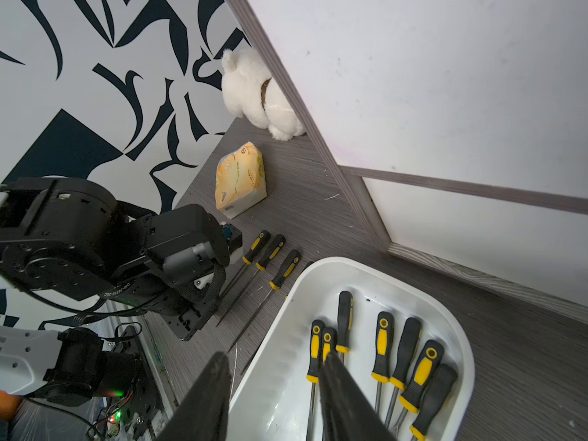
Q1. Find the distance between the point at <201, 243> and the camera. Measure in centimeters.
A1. Around 22.1 centimeters

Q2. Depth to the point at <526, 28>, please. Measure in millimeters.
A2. Around 68 millimeters

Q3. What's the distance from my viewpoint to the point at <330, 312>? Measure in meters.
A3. Around 0.299 meters

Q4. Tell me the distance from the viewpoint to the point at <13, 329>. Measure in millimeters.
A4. Around 294 millimeters

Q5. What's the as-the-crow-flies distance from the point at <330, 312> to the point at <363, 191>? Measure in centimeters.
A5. Around 15.6 centimeters

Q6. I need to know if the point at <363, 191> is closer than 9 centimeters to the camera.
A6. No

